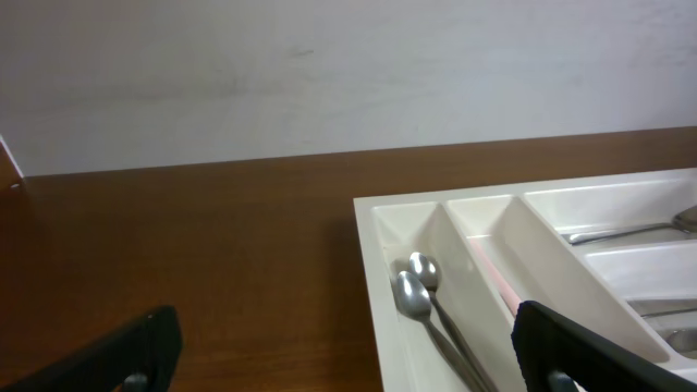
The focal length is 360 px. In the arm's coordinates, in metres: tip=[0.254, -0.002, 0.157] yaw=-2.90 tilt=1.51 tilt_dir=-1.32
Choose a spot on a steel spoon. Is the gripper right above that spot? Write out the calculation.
Steel spoon: at (422, 262)
Where the gripper would land: below the image
Offset right in the image ≈ 0.060 m
Offset up in the image ≈ 0.189 m
Image right, in the arm's axes = (cos(yaw), sin(yaw)) = (cos(-2.90), sin(-2.90)) = (-0.971, -0.239)
Image up, in the arm's axes = (-sin(yaw), cos(yaw)) = (0.239, -0.971)
Move = offset right × image right + offset up × image up = 0.060 × (-0.971, -0.239) + 0.189 × (0.239, -0.971) = (-0.013, -0.198) m
New position = tip + move = (0.254, -0.002) + (-0.013, -0.198) = (0.241, -0.200) m
Length of the move = √((-0.013)² + (-0.198)²) = 0.198 m
Lined up (within 0.02 m)? 0.198 ≥ 0.02, so no
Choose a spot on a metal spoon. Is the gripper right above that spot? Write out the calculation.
Metal spoon: at (596, 235)
Where the gripper would land: below the image
Offset right in the image ≈ 0.261 m
Offset up in the image ≈ 0.247 m
Image right, in the arm's axes = (cos(yaw), sin(yaw)) = (cos(-2.90), sin(-2.90)) = (-0.971, -0.239)
Image up, in the arm's axes = (-sin(yaw), cos(yaw)) = (0.239, -0.971)
Move = offset right × image right + offset up × image up = 0.261 × (-0.971, -0.239) + 0.247 × (0.239, -0.971) = (-0.194, -0.302) m
New position = tip + move = (0.254, -0.002) + (-0.194, -0.302) = (0.060, -0.304) m
Length of the move = √((-0.194)² + (-0.302)²) = 0.359 m
Lined up (within 0.02 m)? 0.359 ≥ 0.02, so no
